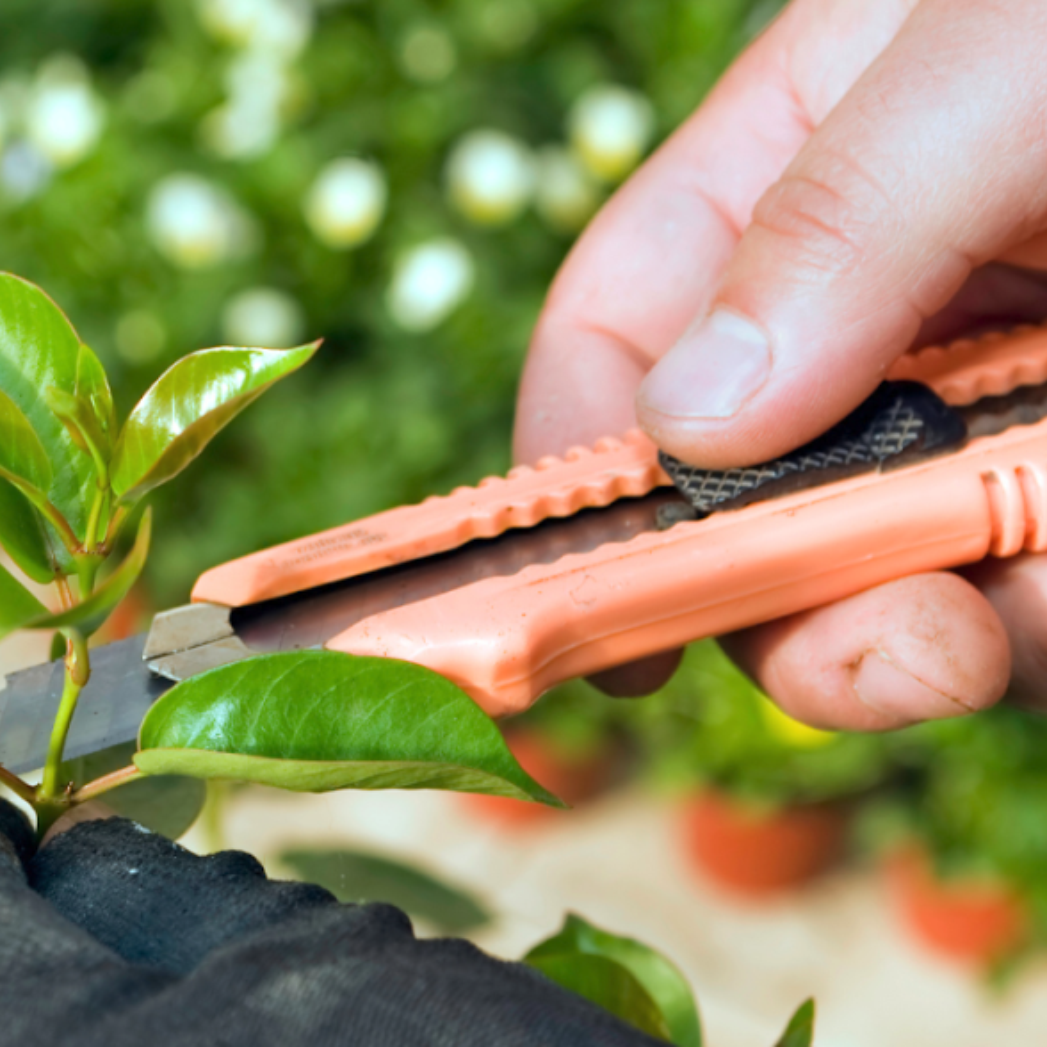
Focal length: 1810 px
Input: The green leaf seen at (332, 729) and the black grip insert on knife: which one is nearer to the camera?
Output: the green leaf
Input: Give me the range from the camera to the spot at (779, 358). No need to be exact.
Output: 11 inches
Input: The metal knife blade closer than 20 inches to the lens?
Output: yes
